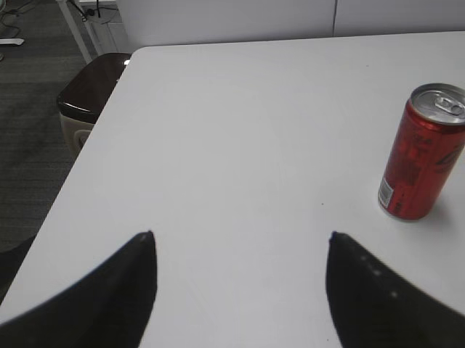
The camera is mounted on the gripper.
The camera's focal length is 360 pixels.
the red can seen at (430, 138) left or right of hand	right
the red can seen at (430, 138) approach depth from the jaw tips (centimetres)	19.2
